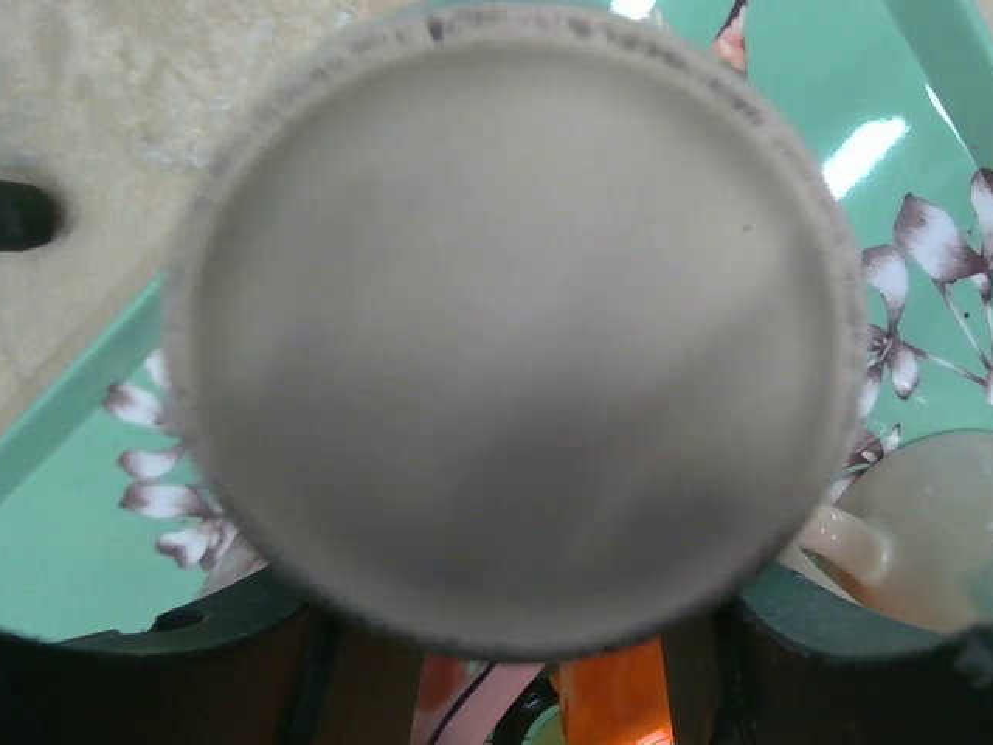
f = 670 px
How deep is the mug at 964,539 relative to the fingertips, in the gripper's pointing direction?
Roughly 1.3 centimeters.
What side-to-side motion aligns the claw with the mug at 964,539?
12.1 centimeters right.
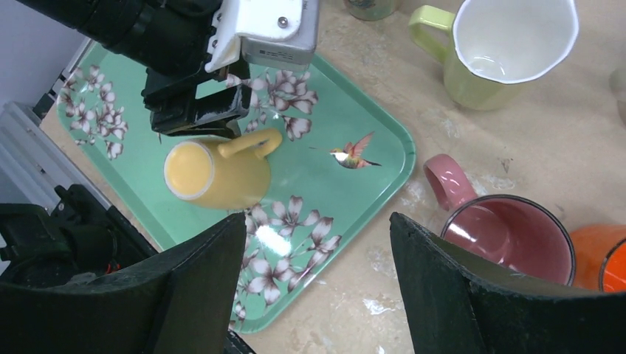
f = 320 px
How deep is the pink mug at 500,225 relative to the fingertips, in the gripper's pointing direction?
Roughly 10.1 centimeters.
What side-to-side motion aligns the claw with the pink mug at 500,225?
18.1 centimeters right.
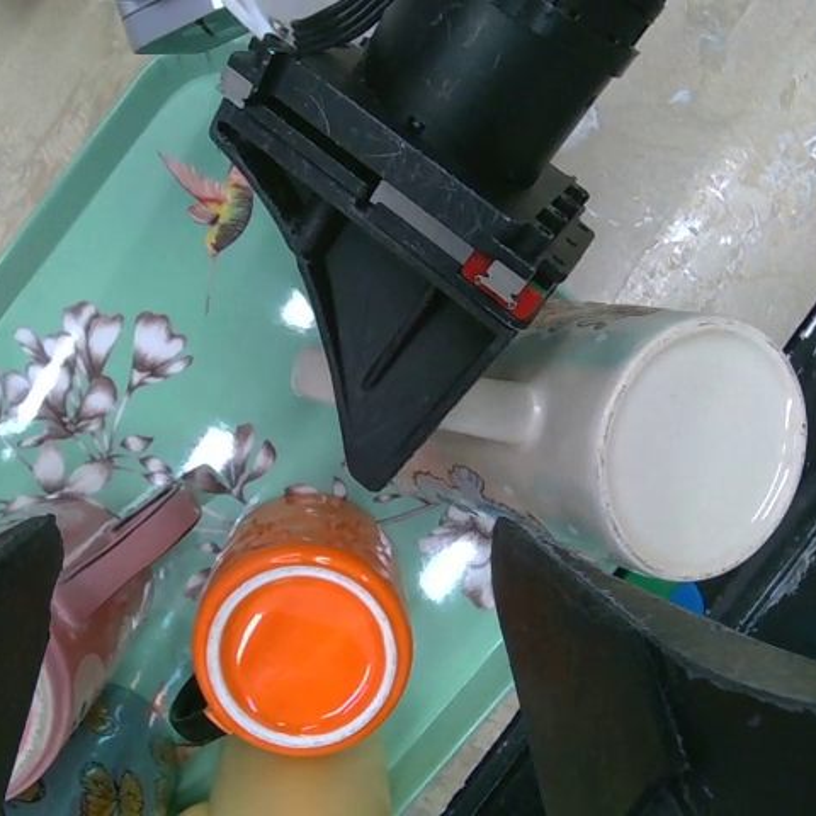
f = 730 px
How deep is the orange mug at 294,687 relative to the fingertips, in the gripper's pointing direction?
Roughly 2.3 centimeters.
What side-to-side motion aligns the claw with the pink mug at 99,595?
7.0 centimeters left.
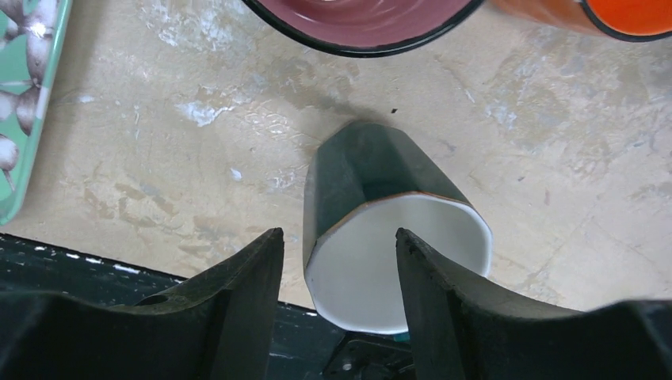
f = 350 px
How deep is the mug at 379,189 relative to the fingertips, in the gripper's pointing direction?
Roughly 1.3 centimeters.
What side-to-side motion aligns the claw with the mug at 379,189?
1.7 centimeters right.
